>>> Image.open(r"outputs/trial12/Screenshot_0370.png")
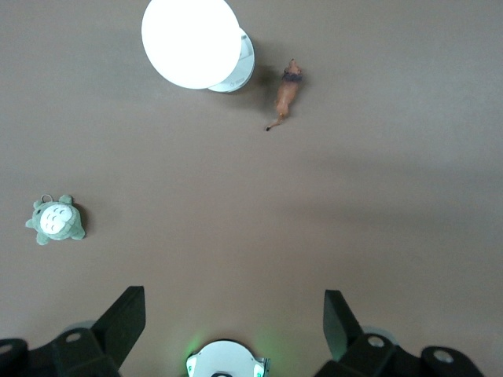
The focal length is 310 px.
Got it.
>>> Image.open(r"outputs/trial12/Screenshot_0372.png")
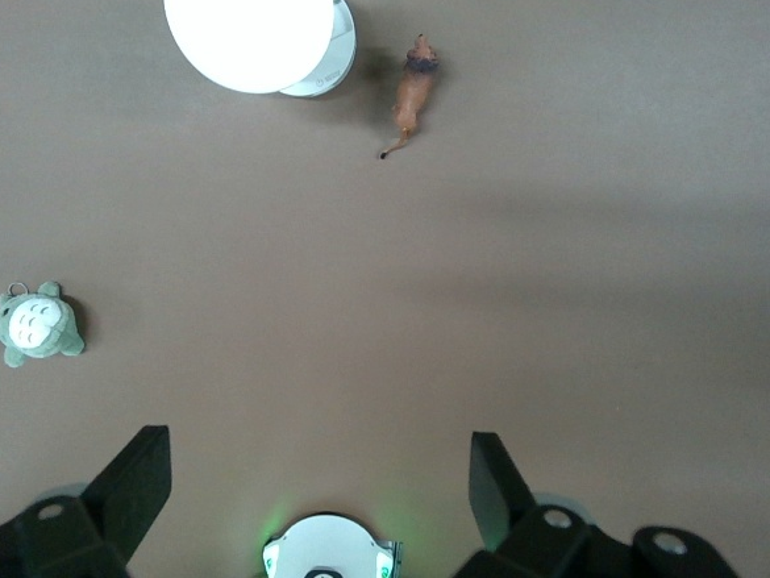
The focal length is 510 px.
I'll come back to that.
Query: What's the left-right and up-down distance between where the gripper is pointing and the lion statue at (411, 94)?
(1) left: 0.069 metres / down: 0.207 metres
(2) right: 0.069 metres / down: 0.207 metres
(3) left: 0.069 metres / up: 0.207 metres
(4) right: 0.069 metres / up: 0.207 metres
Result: 4
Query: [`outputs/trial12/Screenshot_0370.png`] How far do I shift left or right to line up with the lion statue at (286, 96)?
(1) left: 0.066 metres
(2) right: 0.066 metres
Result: 2
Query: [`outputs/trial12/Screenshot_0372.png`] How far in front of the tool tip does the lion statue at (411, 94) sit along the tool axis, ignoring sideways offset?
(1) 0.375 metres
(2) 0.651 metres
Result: 1
